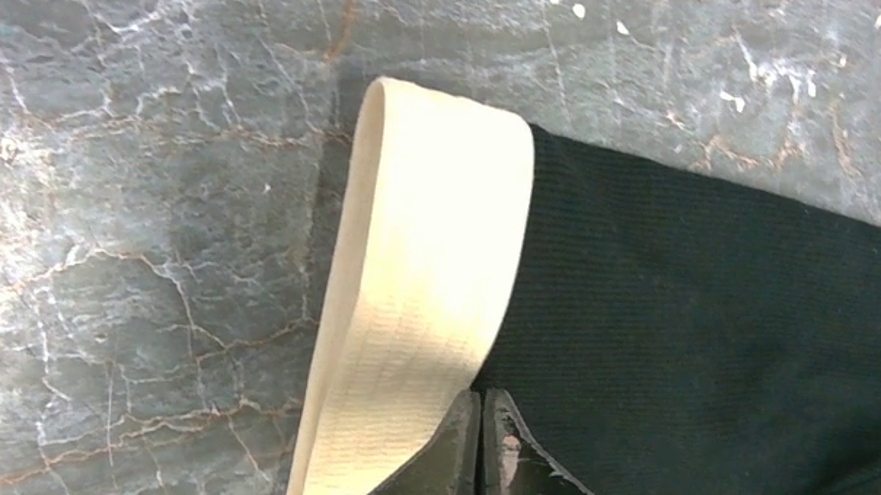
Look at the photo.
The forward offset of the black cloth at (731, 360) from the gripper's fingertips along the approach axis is 0.03 meters.
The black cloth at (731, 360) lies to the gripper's right.
